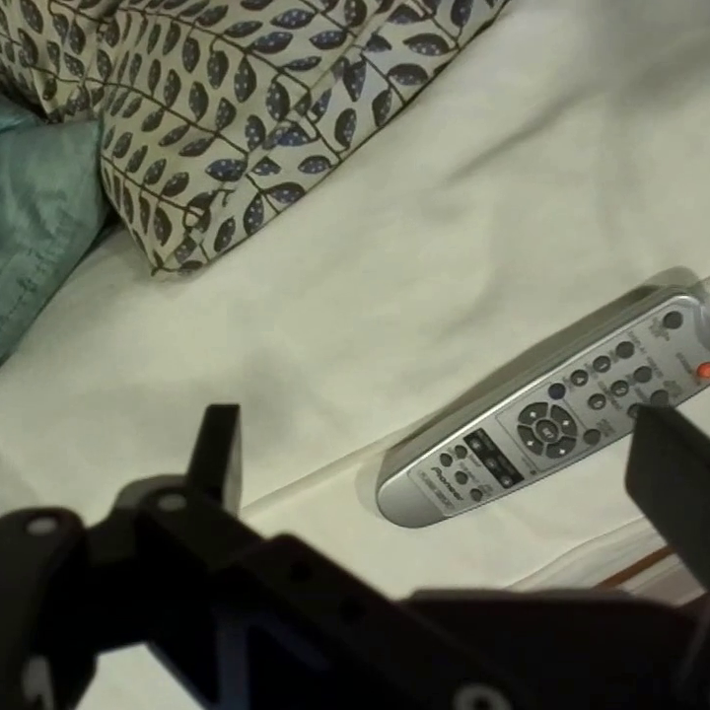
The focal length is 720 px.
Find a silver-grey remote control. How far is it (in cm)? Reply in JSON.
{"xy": [651, 351], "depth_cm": 29.6}
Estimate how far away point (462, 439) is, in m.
0.324
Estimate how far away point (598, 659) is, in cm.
8.5
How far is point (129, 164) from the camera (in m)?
0.397
